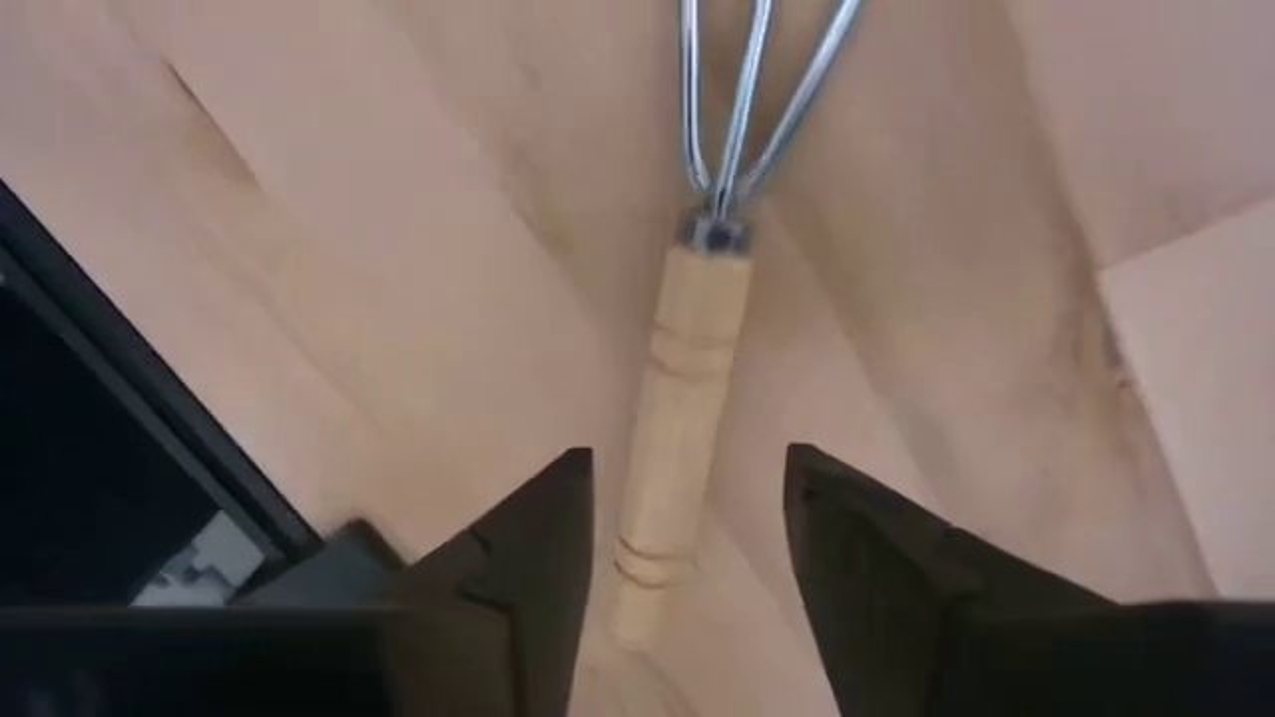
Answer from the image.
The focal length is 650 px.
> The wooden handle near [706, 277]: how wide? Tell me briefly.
From the image, the width of the wooden handle near [706, 277] is estimated at 1.7 centimetres.
